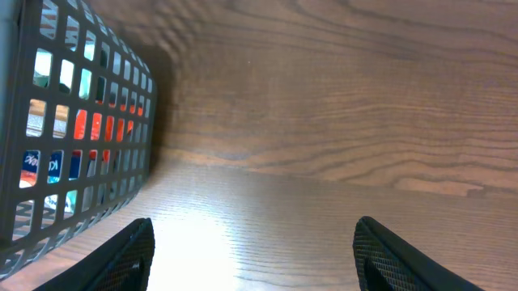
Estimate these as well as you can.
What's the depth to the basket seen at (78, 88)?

8.4 inches

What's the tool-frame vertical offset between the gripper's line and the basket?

up: 0.9 inches

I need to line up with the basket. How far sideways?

left: 5.8 inches

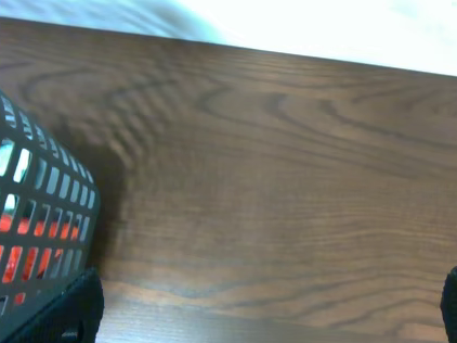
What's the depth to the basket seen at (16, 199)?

10.0 inches

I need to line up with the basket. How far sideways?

left: 7.5 inches

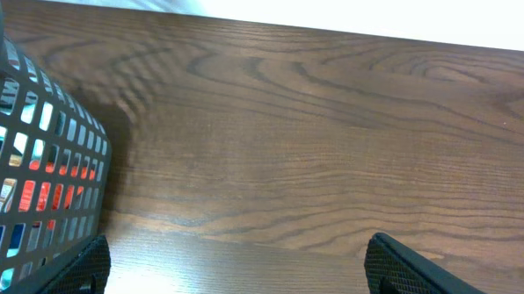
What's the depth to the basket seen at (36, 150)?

9.4 inches

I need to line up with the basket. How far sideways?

left: 6.8 inches

